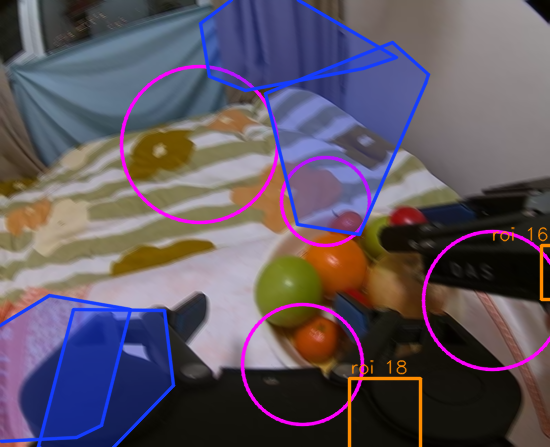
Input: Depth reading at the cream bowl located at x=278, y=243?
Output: ~0.251m.
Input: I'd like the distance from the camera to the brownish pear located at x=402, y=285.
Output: ~0.172m.
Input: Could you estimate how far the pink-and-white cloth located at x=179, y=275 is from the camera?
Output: ~0.272m.
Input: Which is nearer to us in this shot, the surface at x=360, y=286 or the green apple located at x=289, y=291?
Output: The green apple located at x=289, y=291.
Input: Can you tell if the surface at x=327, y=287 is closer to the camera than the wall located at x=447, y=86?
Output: Yes.
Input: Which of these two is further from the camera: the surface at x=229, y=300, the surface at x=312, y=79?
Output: The surface at x=312, y=79.
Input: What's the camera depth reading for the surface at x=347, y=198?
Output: ~0.625m.
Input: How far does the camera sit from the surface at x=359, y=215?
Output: ~0.259m.
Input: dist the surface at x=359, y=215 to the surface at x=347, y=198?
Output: ~0.387m.
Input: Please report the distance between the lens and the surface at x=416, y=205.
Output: ~0.555m.
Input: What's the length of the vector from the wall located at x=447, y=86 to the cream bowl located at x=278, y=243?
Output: ~0.897m.
